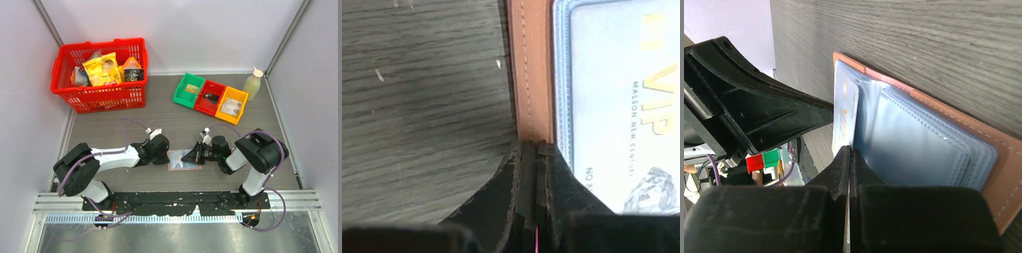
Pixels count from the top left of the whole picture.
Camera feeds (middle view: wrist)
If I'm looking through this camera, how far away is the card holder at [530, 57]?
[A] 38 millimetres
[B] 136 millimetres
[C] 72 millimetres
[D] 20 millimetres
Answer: [B] 136 millimetres
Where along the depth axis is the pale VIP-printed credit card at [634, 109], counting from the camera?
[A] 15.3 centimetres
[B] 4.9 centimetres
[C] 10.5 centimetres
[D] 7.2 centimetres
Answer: [A] 15.3 centimetres
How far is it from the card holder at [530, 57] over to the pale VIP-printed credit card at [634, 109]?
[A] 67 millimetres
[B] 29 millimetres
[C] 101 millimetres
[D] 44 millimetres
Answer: [D] 44 millimetres
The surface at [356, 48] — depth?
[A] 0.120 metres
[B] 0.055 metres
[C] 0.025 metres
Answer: [A] 0.120 metres
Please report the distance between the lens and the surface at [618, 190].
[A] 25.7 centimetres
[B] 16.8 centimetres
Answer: [B] 16.8 centimetres
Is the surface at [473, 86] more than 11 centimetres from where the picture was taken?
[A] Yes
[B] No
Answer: [A] Yes
